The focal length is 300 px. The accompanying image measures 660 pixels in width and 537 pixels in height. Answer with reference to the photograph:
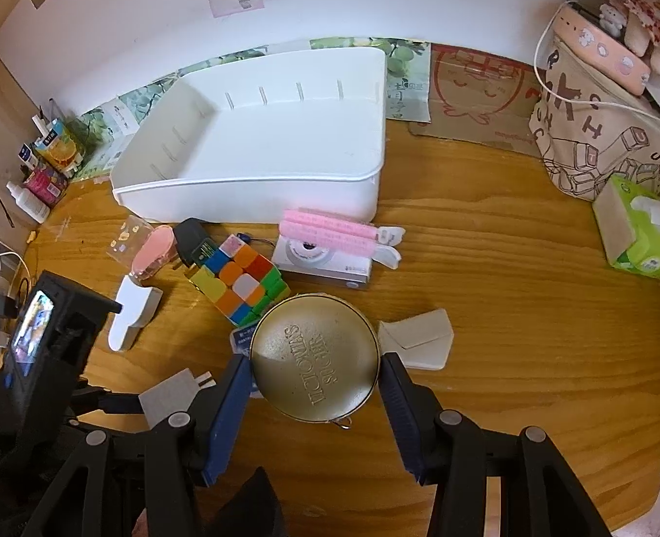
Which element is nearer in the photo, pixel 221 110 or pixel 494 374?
pixel 494 374

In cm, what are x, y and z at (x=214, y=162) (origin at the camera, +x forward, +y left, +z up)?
(37.7, 15.8, 14.8)

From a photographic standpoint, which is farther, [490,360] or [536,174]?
[536,174]

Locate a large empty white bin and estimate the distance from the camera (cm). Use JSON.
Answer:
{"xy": [263, 148], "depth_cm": 37.3}

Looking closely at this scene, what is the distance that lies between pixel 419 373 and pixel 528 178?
27.4cm

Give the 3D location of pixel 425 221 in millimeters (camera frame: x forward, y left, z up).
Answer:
(293, -97, 48)

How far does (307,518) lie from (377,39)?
521 mm

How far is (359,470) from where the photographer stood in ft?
0.666

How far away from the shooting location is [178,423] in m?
0.067

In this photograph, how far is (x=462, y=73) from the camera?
31.8 cm

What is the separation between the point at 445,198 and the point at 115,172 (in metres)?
0.390

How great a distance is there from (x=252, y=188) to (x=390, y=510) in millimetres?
299

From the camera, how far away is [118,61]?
31.8 cm

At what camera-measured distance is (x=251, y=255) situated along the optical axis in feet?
0.777

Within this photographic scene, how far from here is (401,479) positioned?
19.4cm

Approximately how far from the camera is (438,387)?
22.5 cm

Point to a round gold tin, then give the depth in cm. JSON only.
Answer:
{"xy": [315, 363], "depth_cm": 10.9}

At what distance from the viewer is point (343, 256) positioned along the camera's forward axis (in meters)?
0.264

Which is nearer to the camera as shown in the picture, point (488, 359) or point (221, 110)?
point (488, 359)

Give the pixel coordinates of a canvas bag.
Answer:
[603, 134]
